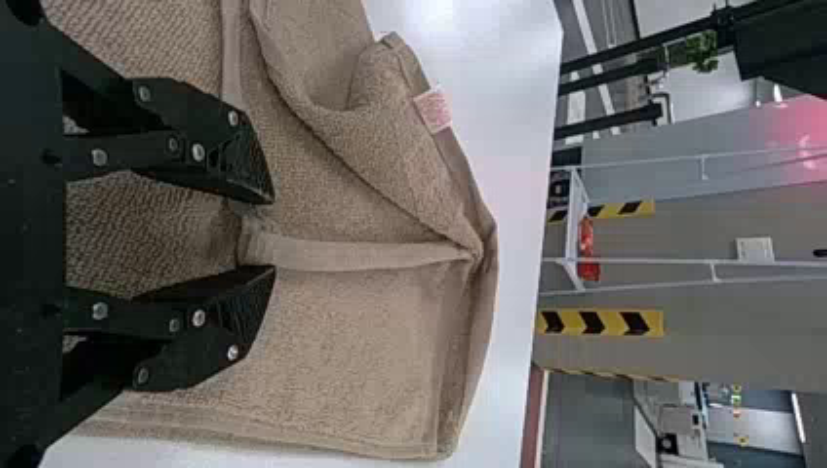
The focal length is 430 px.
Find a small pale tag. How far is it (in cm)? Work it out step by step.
Location: (432, 102)
Edges: (426, 92), (444, 129)
Size in the image = √((444 - 426)² + (129 - 92)²) = 41 px
True size ≈ 2.6 cm
Depth = focal length · true size / size in the image = 430 · 2.6 / 41 = 27.3 cm
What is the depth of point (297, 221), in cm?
21.8
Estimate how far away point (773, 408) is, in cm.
1055.3
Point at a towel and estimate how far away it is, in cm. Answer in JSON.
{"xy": [354, 379], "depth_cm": 24.2}
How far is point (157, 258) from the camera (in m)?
0.17
